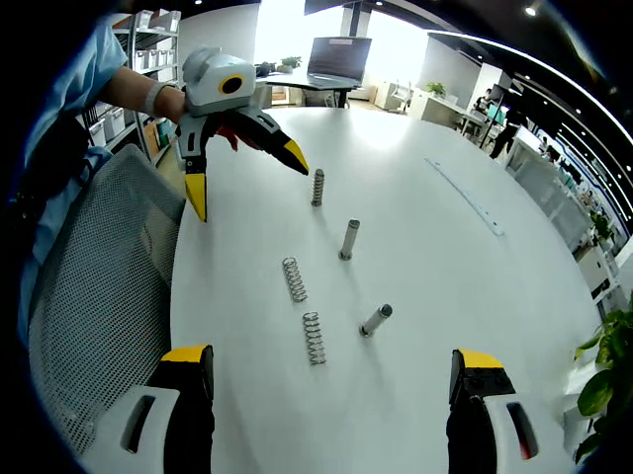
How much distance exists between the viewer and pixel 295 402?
154 mm

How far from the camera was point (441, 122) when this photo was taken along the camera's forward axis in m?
2.801

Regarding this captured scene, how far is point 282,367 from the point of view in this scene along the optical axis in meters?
0.174

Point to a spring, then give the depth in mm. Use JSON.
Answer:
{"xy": [316, 186], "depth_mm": 288}

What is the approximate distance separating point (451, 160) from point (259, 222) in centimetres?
61.5

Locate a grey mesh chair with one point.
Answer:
[99,295]

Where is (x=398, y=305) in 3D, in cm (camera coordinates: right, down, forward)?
(8.4, 6.4, 22.8)

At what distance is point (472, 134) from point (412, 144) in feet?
11.630

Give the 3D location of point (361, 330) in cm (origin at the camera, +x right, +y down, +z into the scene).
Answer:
(3.8, 8.3, 20.6)

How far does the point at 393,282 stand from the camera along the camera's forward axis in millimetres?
247

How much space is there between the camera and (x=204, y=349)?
88mm

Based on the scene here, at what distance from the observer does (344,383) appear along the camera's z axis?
0.559ft

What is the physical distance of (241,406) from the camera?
143mm

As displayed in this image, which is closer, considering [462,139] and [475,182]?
[475,182]

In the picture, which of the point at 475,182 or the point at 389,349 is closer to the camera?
the point at 389,349

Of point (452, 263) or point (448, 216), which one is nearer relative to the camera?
point (452, 263)

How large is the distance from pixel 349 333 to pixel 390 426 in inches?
4.37

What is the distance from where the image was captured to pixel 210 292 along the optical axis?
8.27 inches

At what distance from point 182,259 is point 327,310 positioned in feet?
0.649
